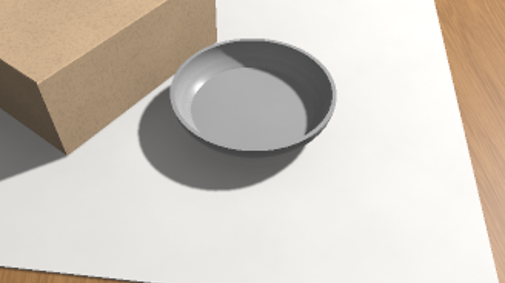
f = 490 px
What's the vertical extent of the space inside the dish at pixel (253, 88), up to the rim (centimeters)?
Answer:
1.9 cm
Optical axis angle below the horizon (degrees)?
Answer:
48°
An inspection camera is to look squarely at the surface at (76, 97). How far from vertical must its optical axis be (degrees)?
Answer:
90°
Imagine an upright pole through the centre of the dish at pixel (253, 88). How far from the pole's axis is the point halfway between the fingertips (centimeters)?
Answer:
22.5 cm
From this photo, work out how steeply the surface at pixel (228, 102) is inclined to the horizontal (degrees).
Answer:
0°
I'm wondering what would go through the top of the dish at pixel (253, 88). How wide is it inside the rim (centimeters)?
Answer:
11.8 cm
